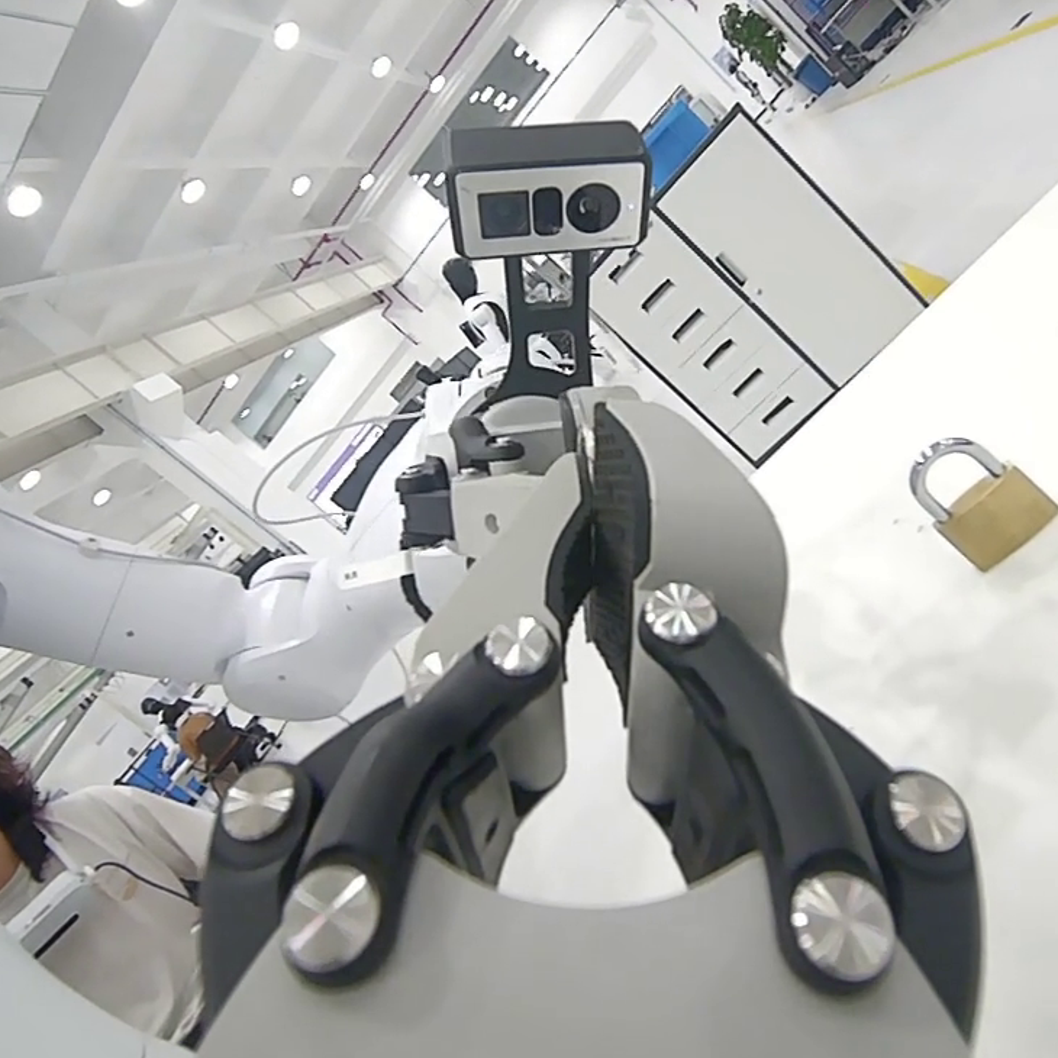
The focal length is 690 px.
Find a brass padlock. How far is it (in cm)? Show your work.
Pixel: (1003, 507)
Endpoints: (941, 534), (1006, 465)
Size in the image = √((1006 − 941)² + (534 − 465)²) = 95 px
Actual size ≈ 4.1 cm
Distance from the camera = focal length × actual size ÷ size in the image = 690 × 4.1 ÷ 95 = 29.8 cm
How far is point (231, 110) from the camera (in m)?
4.586
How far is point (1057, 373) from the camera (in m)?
0.375
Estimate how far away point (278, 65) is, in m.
4.669
